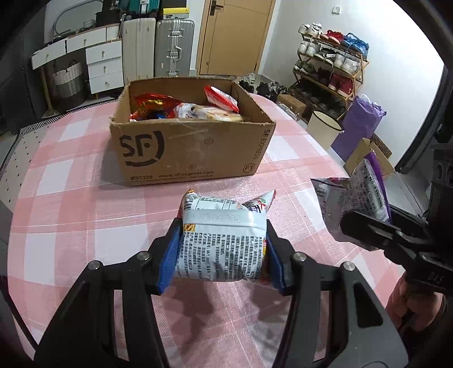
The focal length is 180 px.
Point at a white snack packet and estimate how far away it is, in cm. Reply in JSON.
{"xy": [224, 241], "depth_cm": 10.6}
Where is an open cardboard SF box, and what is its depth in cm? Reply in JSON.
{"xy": [192, 150], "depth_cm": 21.0}
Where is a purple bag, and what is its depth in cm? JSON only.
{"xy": [359, 124], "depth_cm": 106.0}
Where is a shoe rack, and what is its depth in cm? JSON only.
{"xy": [331, 65], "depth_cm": 110.3}
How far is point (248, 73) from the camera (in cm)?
244.1
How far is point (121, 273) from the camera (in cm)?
7.1
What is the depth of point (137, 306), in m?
0.051
